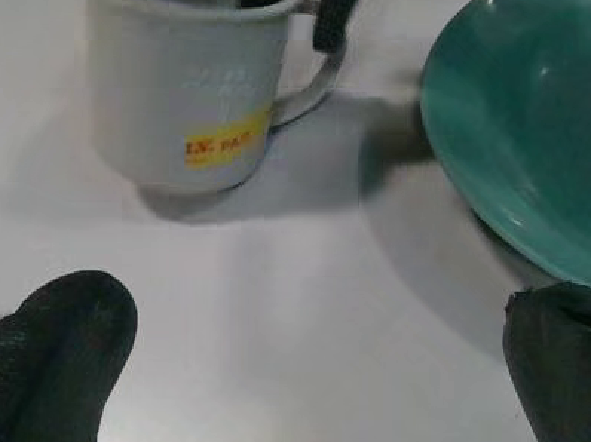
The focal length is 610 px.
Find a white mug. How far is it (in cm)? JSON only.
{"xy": [183, 61], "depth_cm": 21.2}
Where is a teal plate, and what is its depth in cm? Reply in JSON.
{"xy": [582, 82], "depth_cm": 27.9}
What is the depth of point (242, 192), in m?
0.262
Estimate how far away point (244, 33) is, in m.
0.212
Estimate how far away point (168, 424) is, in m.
0.204
